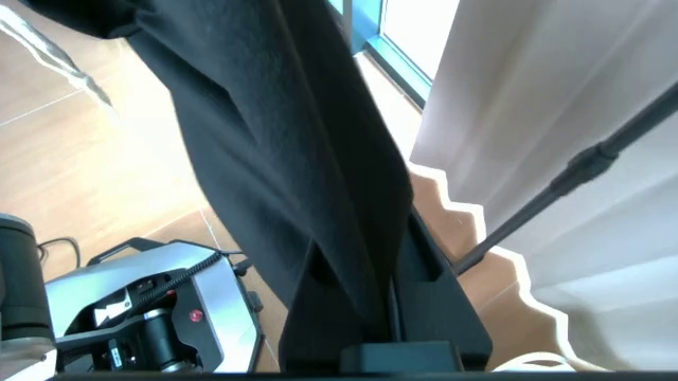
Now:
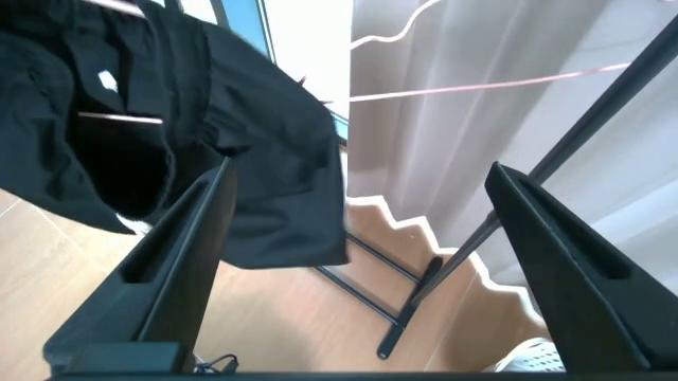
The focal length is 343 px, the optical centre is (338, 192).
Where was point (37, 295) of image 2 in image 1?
[116, 156]
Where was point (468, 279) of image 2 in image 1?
[504, 285]
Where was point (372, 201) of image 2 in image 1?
[432, 174]
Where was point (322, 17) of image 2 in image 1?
out of view
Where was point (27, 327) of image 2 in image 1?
[101, 178]
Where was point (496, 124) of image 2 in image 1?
[598, 105]
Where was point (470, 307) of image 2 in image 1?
[495, 312]
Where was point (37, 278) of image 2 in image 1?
[120, 142]
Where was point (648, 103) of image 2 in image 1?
out of view
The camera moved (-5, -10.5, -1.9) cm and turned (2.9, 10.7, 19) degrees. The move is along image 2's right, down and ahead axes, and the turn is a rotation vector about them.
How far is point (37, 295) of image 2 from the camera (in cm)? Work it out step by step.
Same point in image 1: (116, 156)
Lens distortion: too large to triangulate
Estimated depth: about 115.1 cm
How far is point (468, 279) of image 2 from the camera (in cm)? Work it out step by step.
Same point in image 1: (504, 285)
Lens distortion: small
With the camera's turn undone = (504, 285) rotated by (-2.9, -10.7, -19) degrees = (455, 250)
Shift in y = 250 - 279 = -29 px
Pixels from centre = 250 - 192 = 58 px
Depth = (focal length * move down - pixels from centre * move ahead) / shift = (343 * (-10.5) - 58 * (-1.9)) / (-29) = (-3601.5 - (-110.2)) / (-29) = -3491.3 / (-29) = 120.4 cm
